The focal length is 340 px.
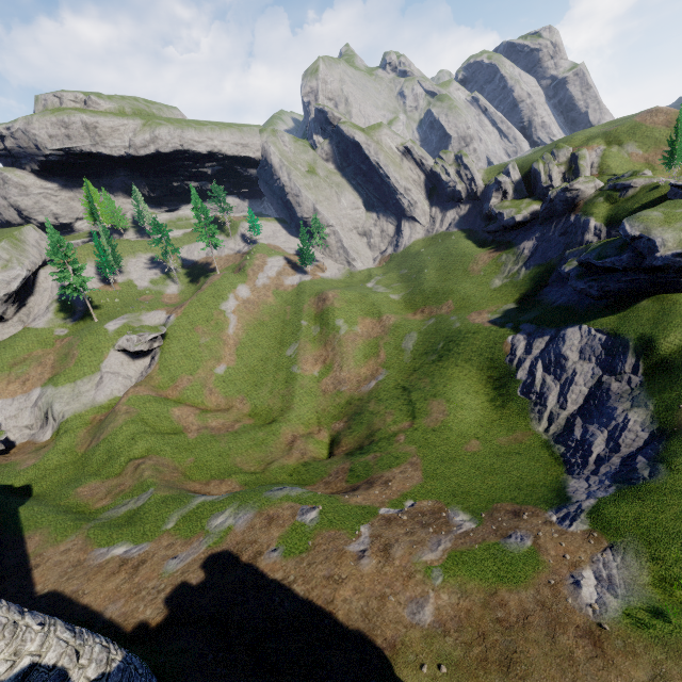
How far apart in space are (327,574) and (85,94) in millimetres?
104937

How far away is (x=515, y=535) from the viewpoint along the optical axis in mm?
20047

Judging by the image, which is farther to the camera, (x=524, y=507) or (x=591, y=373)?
(x=591, y=373)

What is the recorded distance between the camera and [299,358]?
53.6m

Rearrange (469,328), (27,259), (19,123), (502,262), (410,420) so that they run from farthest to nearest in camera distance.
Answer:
(19,123), (27,259), (502,262), (469,328), (410,420)

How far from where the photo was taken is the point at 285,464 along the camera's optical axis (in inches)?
1478

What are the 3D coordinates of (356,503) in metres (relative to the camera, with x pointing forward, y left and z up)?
(26.12, -1.18, -12.45)

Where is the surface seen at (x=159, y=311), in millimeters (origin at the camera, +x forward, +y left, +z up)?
(61938, 33001, 5323)

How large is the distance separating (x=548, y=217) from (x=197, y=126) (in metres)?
75.1

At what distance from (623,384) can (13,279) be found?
278 feet

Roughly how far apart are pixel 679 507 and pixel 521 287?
37.7 metres

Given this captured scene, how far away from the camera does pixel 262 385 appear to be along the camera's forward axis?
169 feet

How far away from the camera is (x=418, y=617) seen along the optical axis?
652 inches

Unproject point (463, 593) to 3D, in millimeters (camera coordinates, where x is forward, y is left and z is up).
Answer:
(17250, -6172, -12749)

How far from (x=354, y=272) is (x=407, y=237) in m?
14.7

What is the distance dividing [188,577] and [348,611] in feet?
35.2

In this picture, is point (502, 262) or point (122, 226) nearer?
point (502, 262)

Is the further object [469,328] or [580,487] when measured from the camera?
[469,328]

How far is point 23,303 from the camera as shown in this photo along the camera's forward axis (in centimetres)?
6084

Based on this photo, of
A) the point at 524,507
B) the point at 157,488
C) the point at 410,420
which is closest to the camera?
the point at 524,507

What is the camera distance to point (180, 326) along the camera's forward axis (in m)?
57.4

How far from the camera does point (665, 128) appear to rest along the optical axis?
56.6m

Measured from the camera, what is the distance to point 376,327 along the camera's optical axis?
185ft
